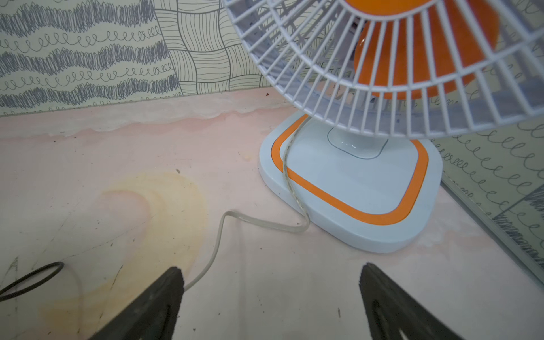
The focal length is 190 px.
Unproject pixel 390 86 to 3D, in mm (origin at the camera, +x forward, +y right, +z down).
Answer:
(109, 70, -42)

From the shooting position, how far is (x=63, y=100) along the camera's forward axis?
0.371 m

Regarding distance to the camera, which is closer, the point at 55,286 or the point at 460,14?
the point at 460,14

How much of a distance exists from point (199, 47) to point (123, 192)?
27.4 cm

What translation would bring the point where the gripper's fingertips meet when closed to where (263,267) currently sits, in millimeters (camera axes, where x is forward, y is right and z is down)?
(74, -6, 33)

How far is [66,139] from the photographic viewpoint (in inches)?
11.51

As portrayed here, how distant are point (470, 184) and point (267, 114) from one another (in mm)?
312

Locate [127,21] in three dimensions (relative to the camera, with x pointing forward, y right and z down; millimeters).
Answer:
(313, -234, -222)

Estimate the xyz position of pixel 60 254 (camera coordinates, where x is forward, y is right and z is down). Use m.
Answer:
(0.179, -0.196, 0.077)

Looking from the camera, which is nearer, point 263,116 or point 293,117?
point 293,117

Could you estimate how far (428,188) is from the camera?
0.196m

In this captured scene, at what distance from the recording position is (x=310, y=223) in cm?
19.4

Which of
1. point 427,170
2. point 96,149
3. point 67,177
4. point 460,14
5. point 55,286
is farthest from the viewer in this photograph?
point 96,149

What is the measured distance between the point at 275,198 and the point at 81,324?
0.599 ft

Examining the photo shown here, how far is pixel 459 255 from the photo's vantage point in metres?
0.173

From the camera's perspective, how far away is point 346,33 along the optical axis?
106 millimetres

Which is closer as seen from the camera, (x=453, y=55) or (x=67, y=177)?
(x=453, y=55)

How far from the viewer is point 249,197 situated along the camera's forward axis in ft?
0.714

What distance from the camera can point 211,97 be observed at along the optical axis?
0.368 meters

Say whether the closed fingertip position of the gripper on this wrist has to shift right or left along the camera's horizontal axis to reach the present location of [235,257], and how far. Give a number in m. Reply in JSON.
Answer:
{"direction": "left", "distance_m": 0.032}

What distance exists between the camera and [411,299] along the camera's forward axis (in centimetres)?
6.8

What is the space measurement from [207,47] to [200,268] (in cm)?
35.4

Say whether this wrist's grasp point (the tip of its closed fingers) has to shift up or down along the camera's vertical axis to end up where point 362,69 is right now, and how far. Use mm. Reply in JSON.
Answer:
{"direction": "up", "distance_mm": 104}

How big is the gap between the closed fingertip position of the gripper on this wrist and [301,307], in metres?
0.079

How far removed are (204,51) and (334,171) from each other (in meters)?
0.324

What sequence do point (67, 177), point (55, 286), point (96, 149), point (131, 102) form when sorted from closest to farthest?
point (55, 286)
point (67, 177)
point (96, 149)
point (131, 102)
